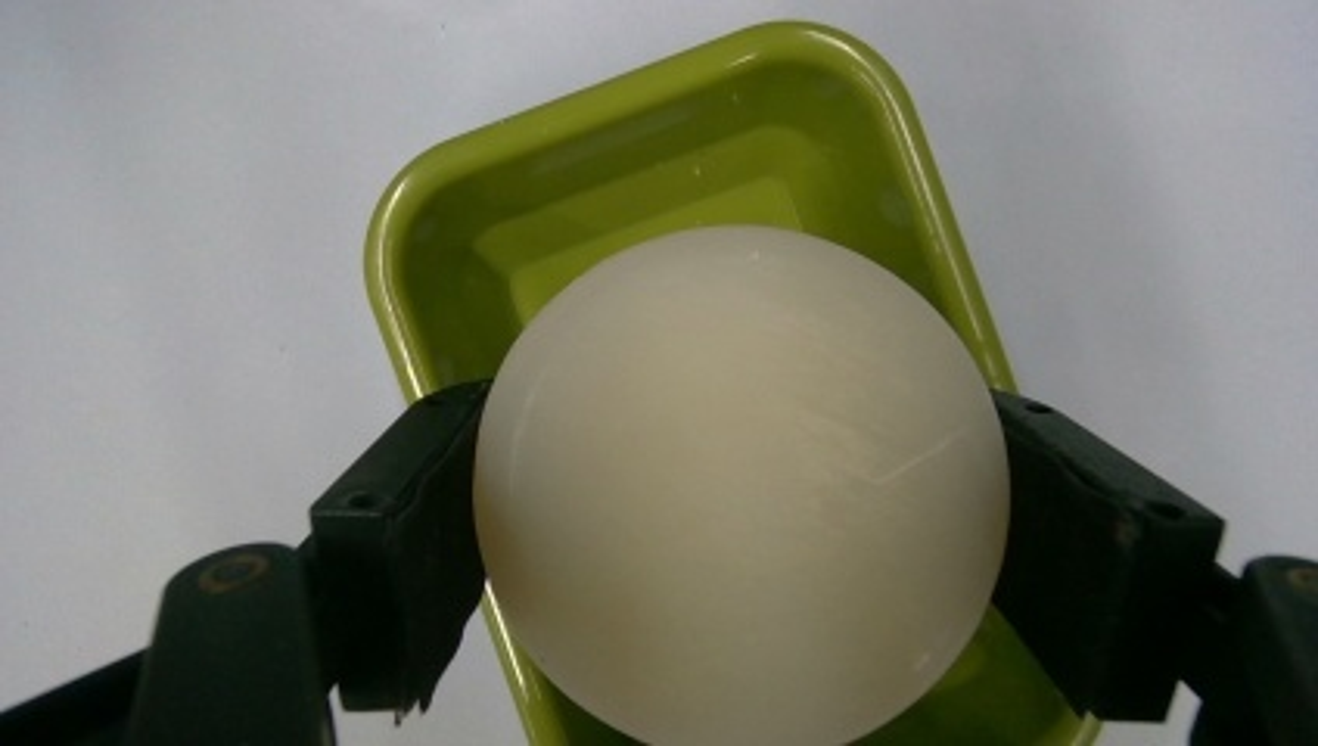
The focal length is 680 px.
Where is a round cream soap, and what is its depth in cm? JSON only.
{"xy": [744, 458], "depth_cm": 7.2}
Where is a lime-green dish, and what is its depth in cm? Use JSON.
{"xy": [756, 132], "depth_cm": 12.5}
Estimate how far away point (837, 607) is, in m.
0.07
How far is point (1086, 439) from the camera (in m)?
0.08
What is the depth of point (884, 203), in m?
0.12
